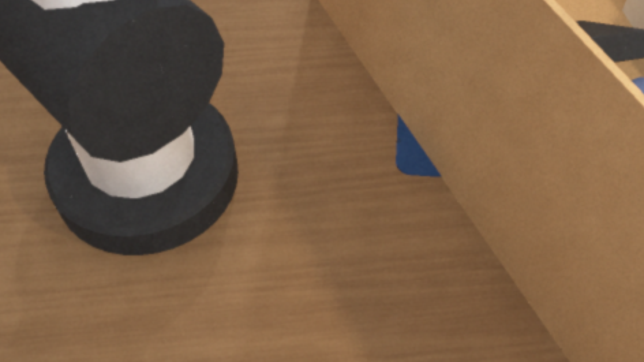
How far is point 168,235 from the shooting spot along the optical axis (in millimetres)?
535

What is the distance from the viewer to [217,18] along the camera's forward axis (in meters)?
0.694

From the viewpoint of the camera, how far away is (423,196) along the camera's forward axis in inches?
22.72

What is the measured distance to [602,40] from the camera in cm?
57.2

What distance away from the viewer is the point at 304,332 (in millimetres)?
514

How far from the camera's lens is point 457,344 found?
506 millimetres

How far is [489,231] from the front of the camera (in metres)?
0.541
